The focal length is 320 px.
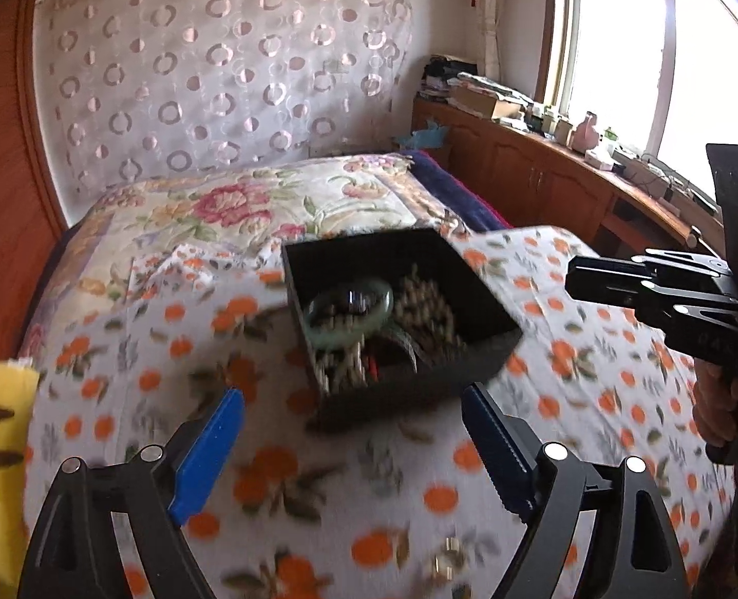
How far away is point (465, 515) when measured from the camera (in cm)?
14.5

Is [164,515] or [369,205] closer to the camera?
[164,515]

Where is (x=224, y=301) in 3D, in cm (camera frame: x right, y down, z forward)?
(-12.6, 0.2, 25.5)

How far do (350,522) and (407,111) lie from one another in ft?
7.698

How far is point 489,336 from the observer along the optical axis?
0.679 ft

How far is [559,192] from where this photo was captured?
1.197 metres

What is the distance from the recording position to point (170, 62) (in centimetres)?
113.0

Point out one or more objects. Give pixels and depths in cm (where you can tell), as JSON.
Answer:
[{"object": "black box", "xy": [477, 308], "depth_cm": 21.8}, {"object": "green bangle", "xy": [350, 314]}, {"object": "floral quilt", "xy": [252, 205], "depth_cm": 94.4}]

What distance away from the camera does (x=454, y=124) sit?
1.676 meters

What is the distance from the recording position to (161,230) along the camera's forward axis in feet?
2.663

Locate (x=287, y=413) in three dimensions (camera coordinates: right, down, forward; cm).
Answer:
(-5.1, 7.3, 18.8)

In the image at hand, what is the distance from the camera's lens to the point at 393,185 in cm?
112.6

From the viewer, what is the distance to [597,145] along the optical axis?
1.119 m

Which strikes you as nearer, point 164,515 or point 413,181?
point 164,515

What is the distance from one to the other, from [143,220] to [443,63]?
1.982 metres

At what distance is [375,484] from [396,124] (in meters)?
2.276

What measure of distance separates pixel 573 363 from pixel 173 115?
2.073 metres

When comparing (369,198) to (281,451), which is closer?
(281,451)
